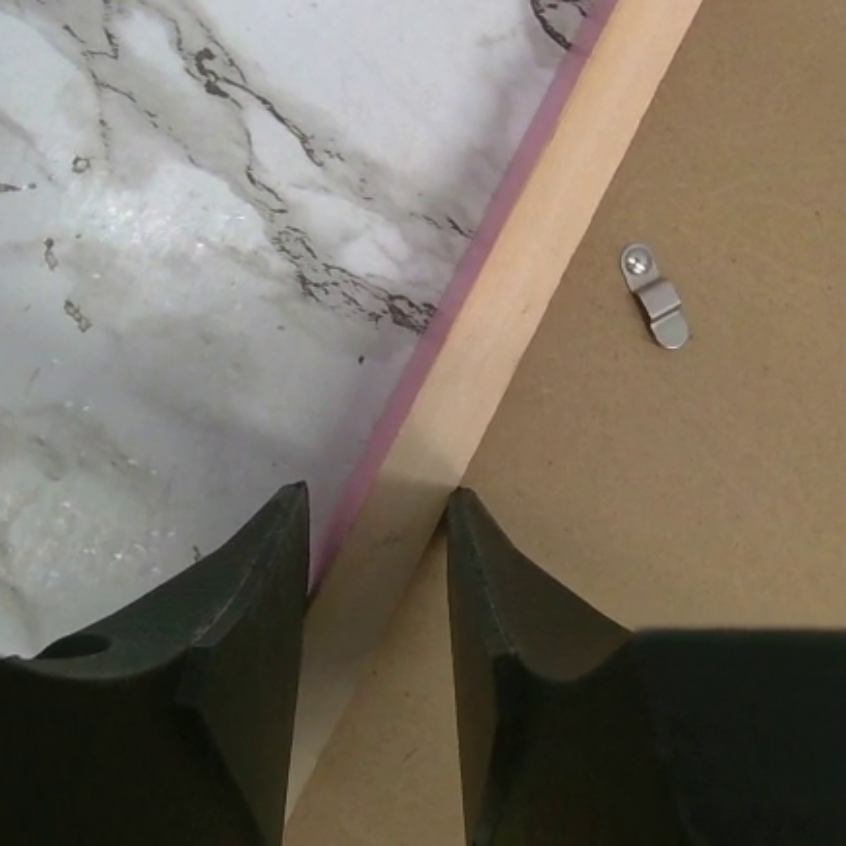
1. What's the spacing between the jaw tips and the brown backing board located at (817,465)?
around 102 millimeters
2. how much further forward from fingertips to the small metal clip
around 39 millimeters
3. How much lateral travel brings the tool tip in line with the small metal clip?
57 millimeters right
